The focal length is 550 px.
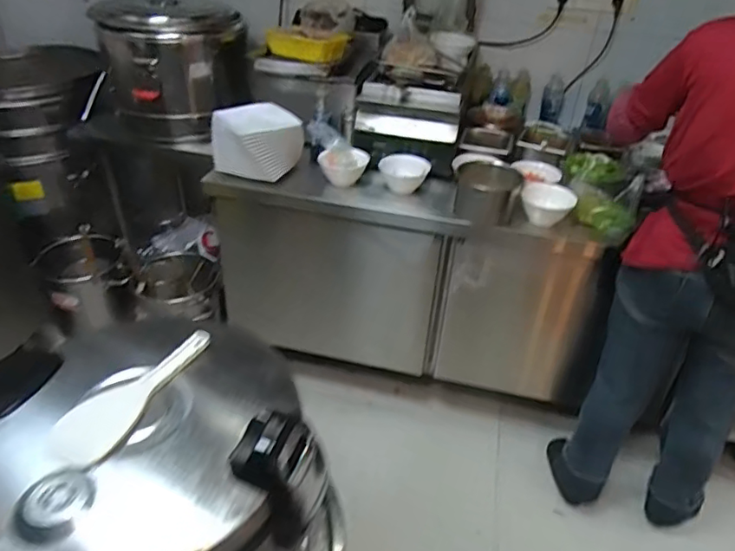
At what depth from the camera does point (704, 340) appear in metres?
1.268

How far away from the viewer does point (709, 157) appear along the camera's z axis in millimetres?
1127

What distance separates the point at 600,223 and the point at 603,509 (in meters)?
0.834

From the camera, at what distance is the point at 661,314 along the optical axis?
126.3 centimetres

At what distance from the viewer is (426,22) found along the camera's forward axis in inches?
73.29

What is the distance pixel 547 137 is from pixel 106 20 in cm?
151.0

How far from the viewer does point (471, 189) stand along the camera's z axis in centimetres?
150.3

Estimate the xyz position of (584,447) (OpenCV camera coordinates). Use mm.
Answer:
(610, 484, 1551)

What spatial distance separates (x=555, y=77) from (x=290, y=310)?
1300 millimetres

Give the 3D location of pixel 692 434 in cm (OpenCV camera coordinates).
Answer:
(85.6, 41.9, 145.2)

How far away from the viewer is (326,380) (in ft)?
6.723

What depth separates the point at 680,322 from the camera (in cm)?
125.3

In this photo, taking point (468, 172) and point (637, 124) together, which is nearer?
point (637, 124)

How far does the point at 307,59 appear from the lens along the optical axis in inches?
73.43

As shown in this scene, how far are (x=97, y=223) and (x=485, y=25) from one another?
171.1cm

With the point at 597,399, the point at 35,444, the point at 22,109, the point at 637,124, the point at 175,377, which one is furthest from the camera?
the point at 22,109

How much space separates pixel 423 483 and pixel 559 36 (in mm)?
1618

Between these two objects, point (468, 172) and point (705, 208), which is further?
point (468, 172)

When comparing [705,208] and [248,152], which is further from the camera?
[248,152]

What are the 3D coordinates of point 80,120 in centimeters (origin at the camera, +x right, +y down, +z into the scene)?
(-104.7, -56.4, 201.0)

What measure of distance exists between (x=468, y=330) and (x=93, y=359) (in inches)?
73.11

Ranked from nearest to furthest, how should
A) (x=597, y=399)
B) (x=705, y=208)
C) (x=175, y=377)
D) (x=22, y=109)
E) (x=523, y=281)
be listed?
(x=175, y=377), (x=705, y=208), (x=597, y=399), (x=22, y=109), (x=523, y=281)

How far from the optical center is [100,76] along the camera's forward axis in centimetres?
193.4
